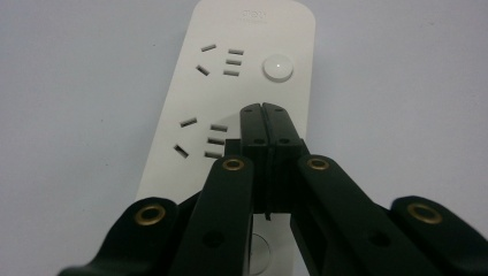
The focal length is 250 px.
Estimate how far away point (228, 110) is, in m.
0.117
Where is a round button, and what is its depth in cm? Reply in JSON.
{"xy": [276, 67], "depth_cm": 12.3}
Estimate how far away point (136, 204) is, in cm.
6.4
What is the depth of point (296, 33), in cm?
13.2
